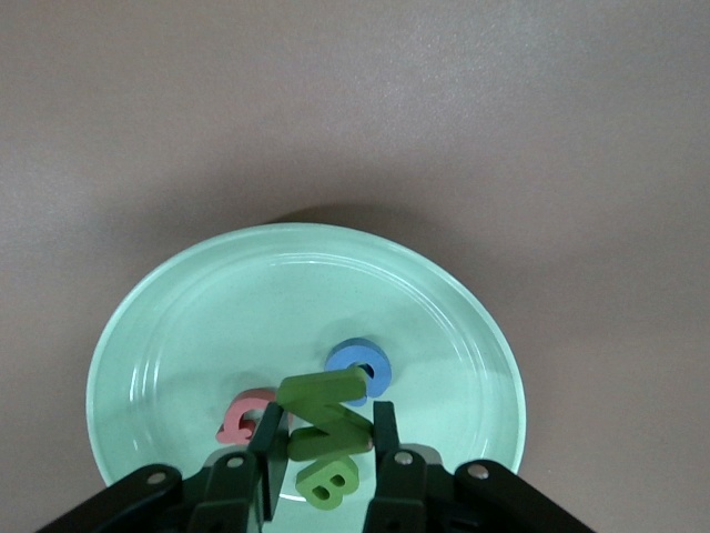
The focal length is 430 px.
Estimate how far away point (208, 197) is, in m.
0.190
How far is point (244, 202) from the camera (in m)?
0.190
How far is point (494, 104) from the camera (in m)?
0.177
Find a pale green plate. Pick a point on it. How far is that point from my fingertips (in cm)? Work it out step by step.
Where the fingertips would meet: at (329, 424), depth ≈ 16.4 cm
Pale green plate: at (247, 310), depth ≈ 20.1 cm
Forward = object depth - fingertip depth = 20.1 - 16.4 = 3.7 cm
Right of the fingertips ≈ -4.0 cm
Down from the fingertips ≈ -4.0 cm
Distance = sqrt(forward^2 + right^2 + down^2) = sqrt(3.7^2 + (-4.0)^2 + (-4.0)^2) = 6.8 cm
